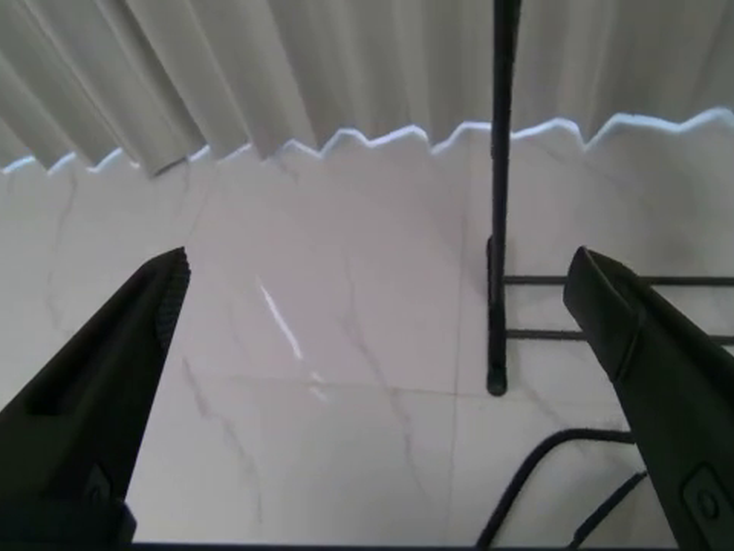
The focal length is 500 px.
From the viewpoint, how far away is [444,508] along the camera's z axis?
90.8cm

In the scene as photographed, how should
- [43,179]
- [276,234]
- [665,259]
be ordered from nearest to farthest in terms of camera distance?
[665,259]
[276,234]
[43,179]

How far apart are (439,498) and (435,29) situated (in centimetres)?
105.5

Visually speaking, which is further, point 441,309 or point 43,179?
point 43,179

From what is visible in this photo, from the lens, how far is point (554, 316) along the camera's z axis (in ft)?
3.590

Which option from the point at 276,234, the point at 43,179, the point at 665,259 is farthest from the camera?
the point at 43,179

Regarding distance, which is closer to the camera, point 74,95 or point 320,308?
point 320,308

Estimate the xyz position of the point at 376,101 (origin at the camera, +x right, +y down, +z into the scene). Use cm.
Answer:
(2.7, -49.4, 141.3)

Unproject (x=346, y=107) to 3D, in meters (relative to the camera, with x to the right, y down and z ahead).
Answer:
(-0.062, -0.492, 1.456)

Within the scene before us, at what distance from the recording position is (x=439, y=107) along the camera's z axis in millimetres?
1387

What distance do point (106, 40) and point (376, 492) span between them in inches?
52.39

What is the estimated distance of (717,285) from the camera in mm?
1073

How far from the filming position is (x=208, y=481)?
100.0 centimetres

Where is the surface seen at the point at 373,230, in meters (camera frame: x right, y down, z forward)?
(0.017, -0.119, 1.317)

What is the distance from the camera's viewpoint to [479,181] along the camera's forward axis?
53.47 inches

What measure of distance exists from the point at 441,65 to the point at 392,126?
0.245 metres

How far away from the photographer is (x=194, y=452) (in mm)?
1038

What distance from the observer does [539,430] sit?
0.961 metres

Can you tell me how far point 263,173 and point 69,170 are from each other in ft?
2.524

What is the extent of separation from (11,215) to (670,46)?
2.013m

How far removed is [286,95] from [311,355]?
0.748 metres

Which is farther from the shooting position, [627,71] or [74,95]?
[74,95]

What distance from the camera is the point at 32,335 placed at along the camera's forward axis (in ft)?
4.282
